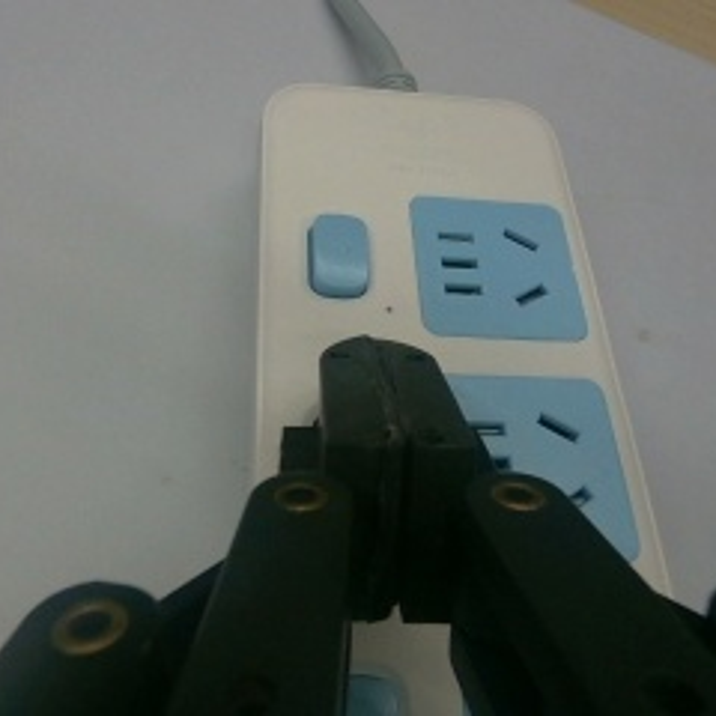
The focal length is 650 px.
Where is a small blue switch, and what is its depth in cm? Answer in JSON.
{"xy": [341, 231], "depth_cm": 13.0}
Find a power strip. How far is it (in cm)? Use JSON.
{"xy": [425, 255], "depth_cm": 13.2}
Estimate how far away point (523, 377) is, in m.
0.122
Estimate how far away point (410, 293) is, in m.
0.127
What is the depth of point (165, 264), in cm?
15.9
